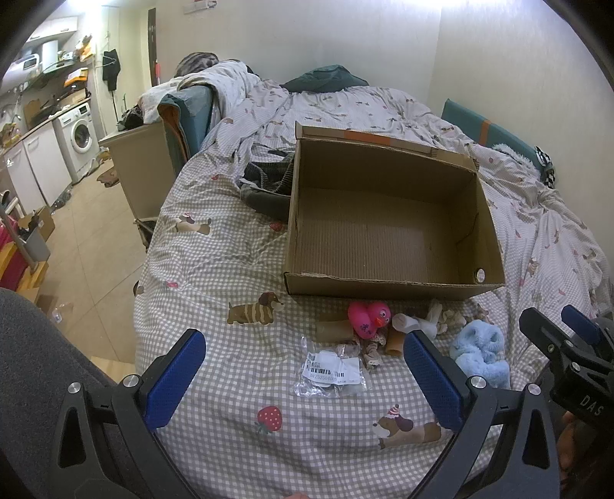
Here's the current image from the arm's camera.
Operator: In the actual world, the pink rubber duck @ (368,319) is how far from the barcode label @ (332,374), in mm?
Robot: 72 mm.
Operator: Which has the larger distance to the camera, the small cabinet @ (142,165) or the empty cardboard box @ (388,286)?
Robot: The small cabinet.
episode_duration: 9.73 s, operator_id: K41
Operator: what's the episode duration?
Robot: The episode duration is 9.73 s.
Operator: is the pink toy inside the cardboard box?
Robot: no, it's in front of it
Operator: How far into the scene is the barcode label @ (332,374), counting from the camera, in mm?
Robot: 202 mm.
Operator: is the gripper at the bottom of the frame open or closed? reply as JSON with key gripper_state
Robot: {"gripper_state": "open"}
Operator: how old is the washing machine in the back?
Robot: can't tell from the photo
